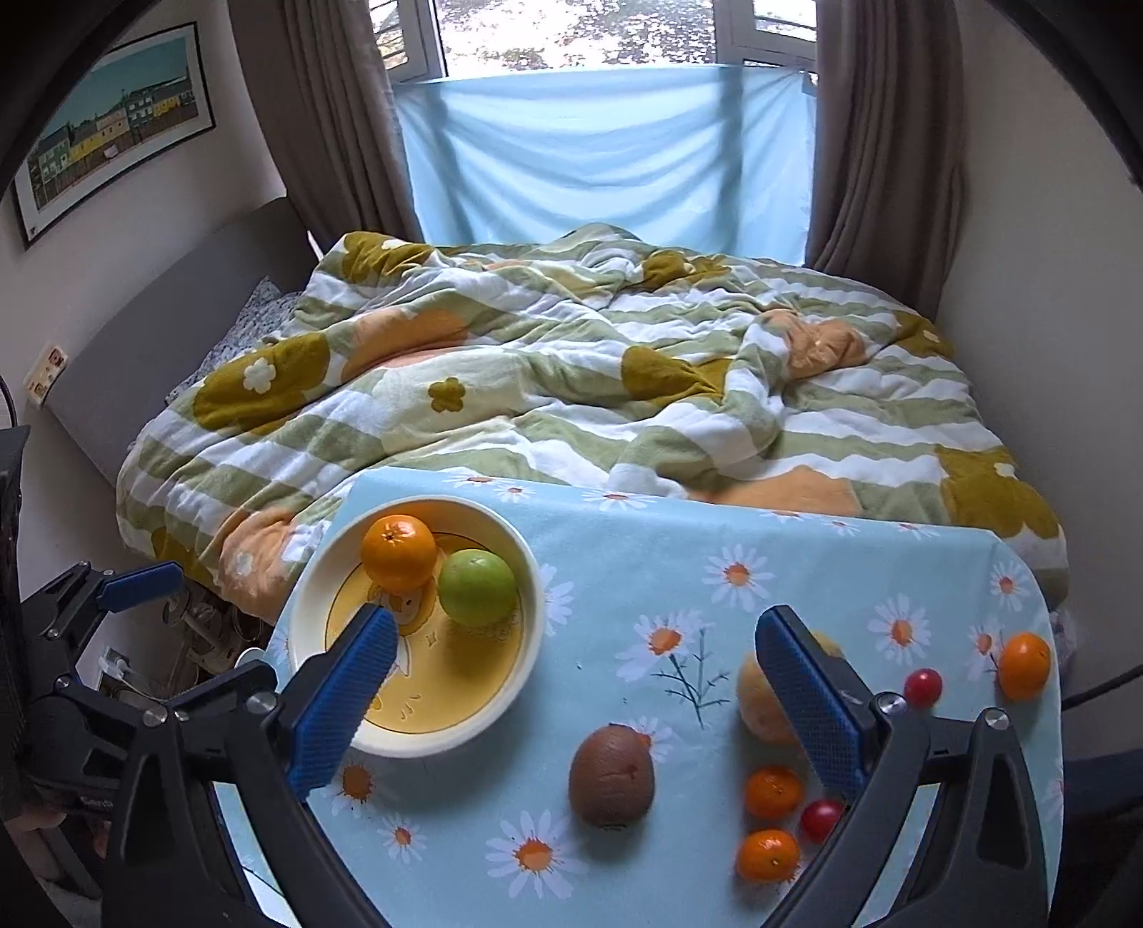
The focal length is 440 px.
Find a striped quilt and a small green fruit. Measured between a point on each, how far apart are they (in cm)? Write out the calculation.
Striped quilt: at (613, 362), depth ≈ 69.0 cm
Small green fruit: at (473, 584), depth ≈ 26.6 cm
Difference in the image plane ≈ 29.4 cm
Depth difference = 69.0 − 26.6 = 42.4 cm
Total distance = √(difference in the image plane² + depth difference²) = √(29.4² + 42.4²) = 51.6 cm
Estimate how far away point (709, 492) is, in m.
0.547
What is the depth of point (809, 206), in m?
1.033
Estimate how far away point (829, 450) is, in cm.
58.7
